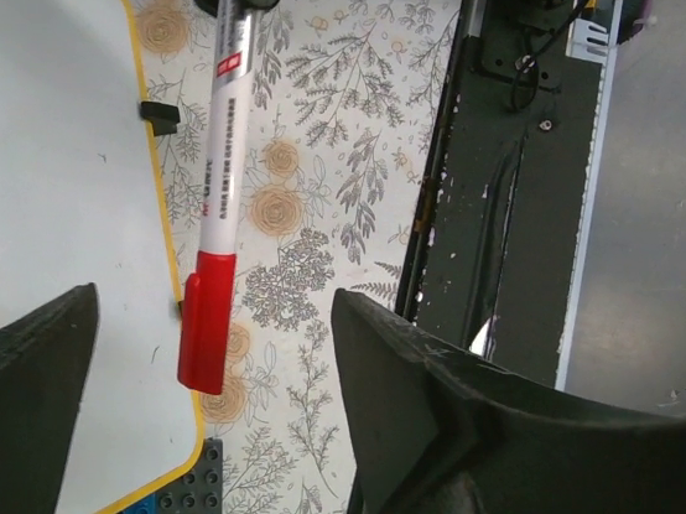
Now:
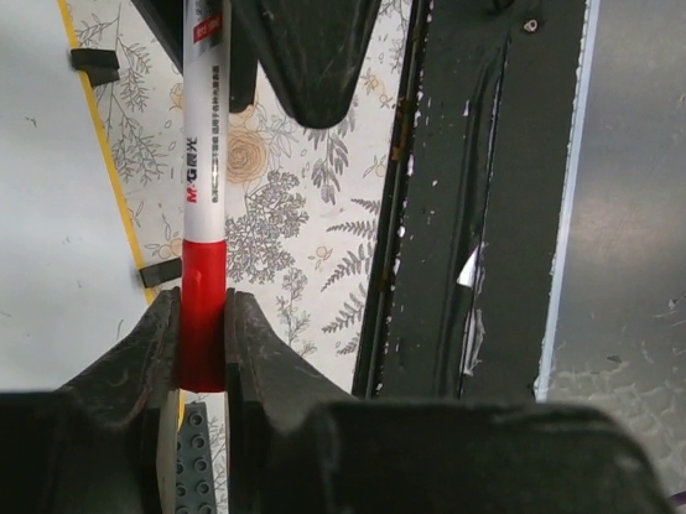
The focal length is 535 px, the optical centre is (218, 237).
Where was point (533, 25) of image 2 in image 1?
[547, 125]
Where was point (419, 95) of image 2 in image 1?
[442, 175]
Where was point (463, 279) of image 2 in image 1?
[475, 347]
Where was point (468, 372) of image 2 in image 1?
hidden
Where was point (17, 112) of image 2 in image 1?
[92, 147]
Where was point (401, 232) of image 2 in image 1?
[419, 297]
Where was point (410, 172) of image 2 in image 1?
[431, 243]
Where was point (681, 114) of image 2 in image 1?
[681, 218]
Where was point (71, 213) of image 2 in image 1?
[125, 242]
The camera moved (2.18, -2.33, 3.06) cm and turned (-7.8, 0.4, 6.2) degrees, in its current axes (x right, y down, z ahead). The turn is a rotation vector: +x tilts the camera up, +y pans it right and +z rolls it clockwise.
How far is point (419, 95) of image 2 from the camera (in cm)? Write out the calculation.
Same point in image 1: (442, 175)
Lens distortion: small
With the camera's turn undone = (442, 175) rotated by (7.8, -0.4, -6.2) degrees = (432, 75)
Disparity in y = 75 − 95 = -20 px
Pixels from centre = 75 − 237 = -162 px
Depth = (focal length × move down − pixels from centre × move ahead) ÷ disparity = (535 × (-2.33) − (-162) × 3.06) ÷ (-20) = (-1246.55 − (-495.72)) ÷ (-20) = -750.83 ÷ (-20) = 37.5 cm
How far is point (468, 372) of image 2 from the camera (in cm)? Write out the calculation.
Same point in image 1: hidden, so can't triangulate
Depth by eye ≈ 38.8 cm
